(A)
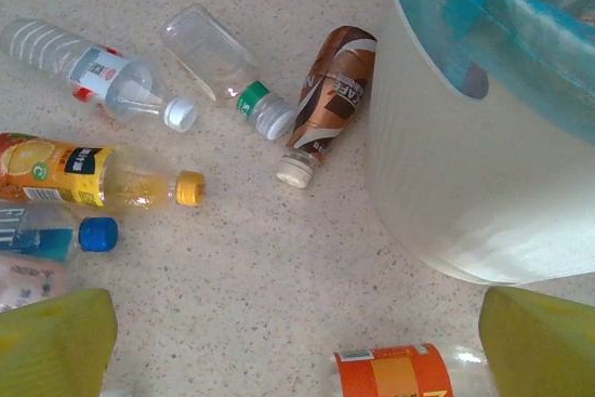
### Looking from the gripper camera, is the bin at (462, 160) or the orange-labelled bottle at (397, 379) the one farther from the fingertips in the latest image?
The orange-labelled bottle.

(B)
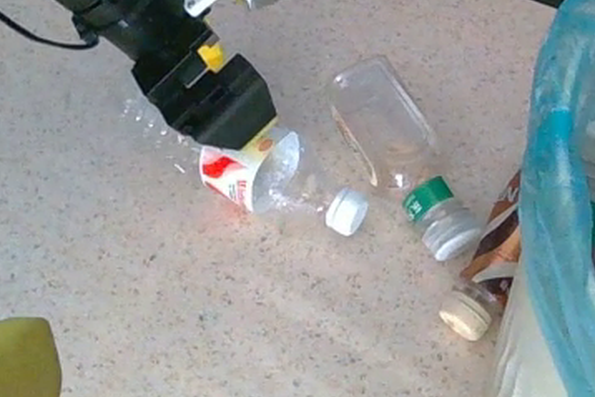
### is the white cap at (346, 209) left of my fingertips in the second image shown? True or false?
False.

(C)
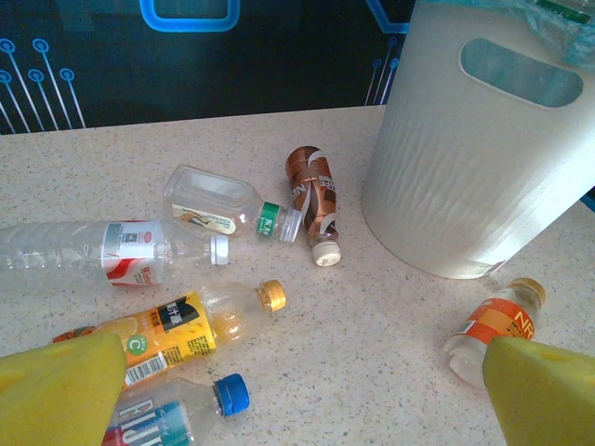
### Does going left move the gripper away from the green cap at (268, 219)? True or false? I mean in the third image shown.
False.

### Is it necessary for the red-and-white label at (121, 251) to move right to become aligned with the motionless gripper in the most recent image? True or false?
True.

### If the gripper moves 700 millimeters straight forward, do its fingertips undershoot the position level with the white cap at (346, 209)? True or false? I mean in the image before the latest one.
False.

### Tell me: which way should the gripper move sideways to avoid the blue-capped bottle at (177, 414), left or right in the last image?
Right.

